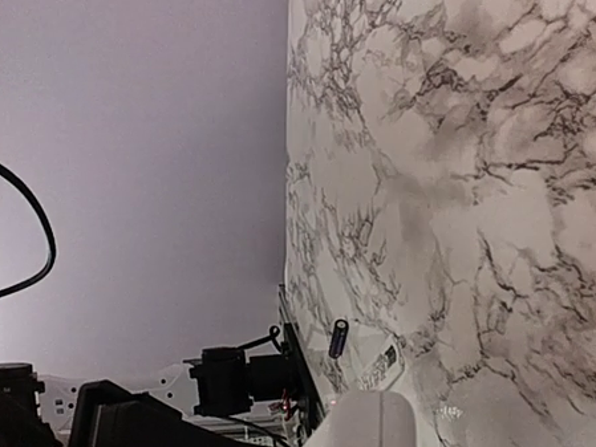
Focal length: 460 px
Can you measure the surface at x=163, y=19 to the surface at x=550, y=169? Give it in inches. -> roughly 27.0 inches
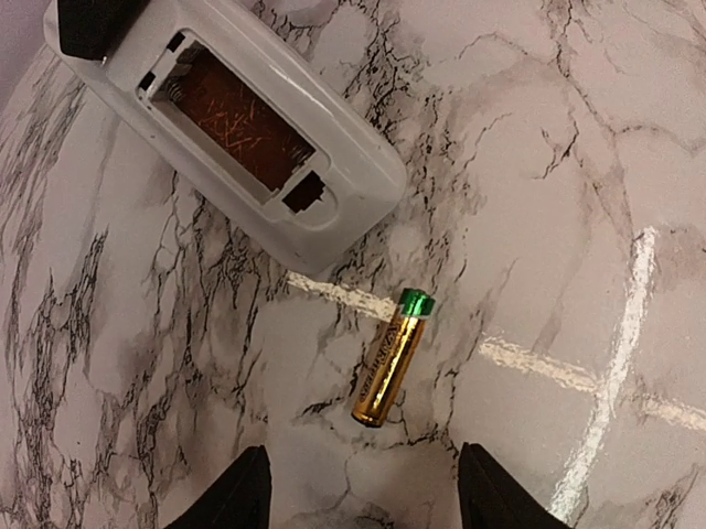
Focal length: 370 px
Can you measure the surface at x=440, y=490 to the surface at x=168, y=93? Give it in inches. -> roughly 5.7 inches
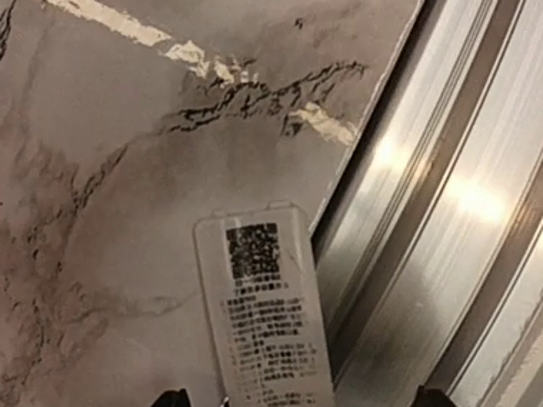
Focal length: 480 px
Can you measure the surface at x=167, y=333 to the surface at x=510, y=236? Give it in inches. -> roughly 3.3 inches
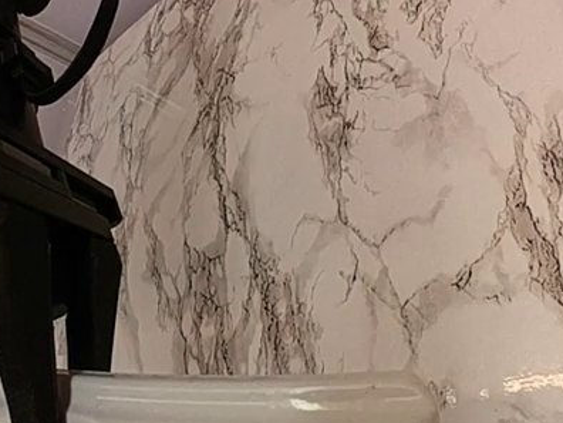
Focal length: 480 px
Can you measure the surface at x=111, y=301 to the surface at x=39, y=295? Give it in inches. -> roughly 1.7 inches
